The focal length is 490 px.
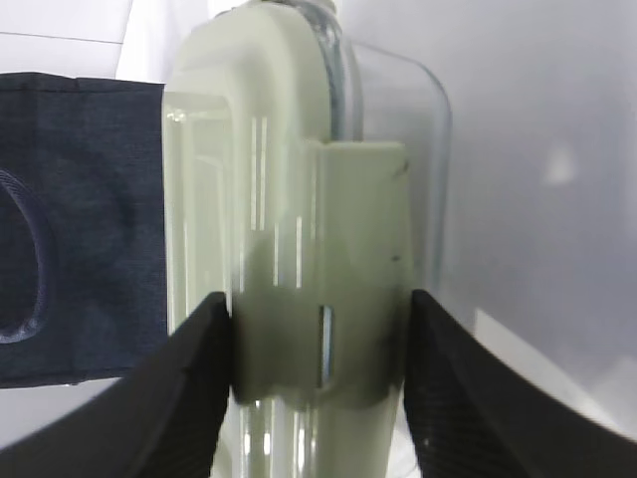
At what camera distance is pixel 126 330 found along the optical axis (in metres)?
0.390

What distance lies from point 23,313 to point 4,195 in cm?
8.4

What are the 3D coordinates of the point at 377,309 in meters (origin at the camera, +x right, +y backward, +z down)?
(0.012, -0.102, 0.018)

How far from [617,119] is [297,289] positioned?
70mm

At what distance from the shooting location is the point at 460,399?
0.076 m

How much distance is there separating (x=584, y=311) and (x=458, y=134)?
5.4 centimetres

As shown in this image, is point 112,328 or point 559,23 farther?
point 112,328

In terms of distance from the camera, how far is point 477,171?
0.126m

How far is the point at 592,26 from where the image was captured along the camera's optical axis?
0.318 ft

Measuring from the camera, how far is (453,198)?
13.6cm

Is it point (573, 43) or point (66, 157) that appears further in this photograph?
point (66, 157)

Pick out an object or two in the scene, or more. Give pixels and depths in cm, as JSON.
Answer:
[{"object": "lunch box", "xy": [290, 199], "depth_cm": 9.6}]

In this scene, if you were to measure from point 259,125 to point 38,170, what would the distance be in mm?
341

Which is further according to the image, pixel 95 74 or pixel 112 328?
pixel 95 74

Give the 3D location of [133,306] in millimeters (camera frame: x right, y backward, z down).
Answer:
(-149, -391, 68)

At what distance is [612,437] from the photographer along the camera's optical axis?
6.4cm

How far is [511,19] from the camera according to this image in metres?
0.114

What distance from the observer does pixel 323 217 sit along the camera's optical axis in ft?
0.309
